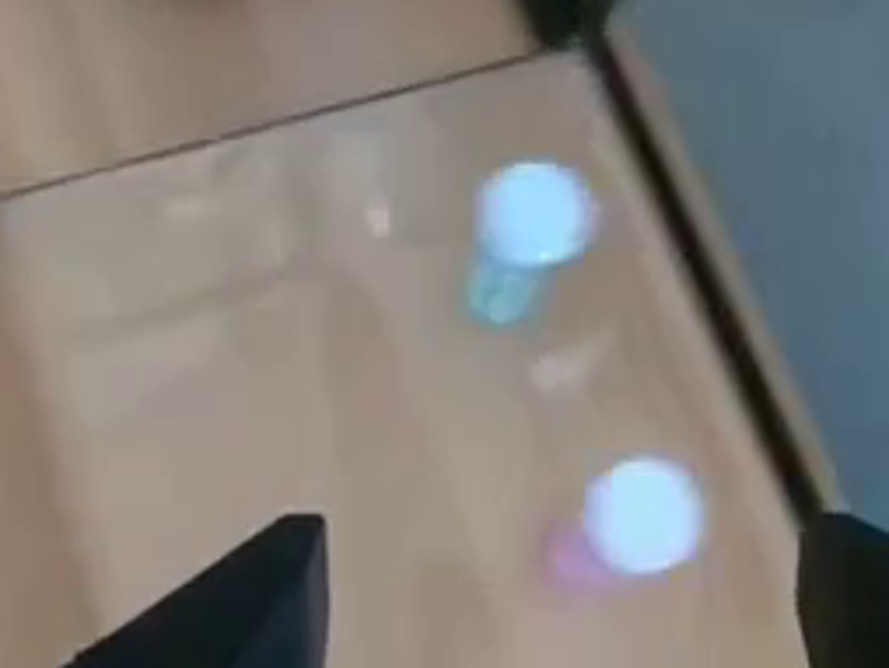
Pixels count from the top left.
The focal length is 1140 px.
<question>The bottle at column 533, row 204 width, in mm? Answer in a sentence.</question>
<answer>The bottle at column 533, row 204 has a width of 27 mm.</answer>
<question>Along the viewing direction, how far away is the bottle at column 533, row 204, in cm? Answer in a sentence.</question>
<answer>The estimated depth of the bottle at column 533, row 204 from the camera is 28.8 cm.</answer>
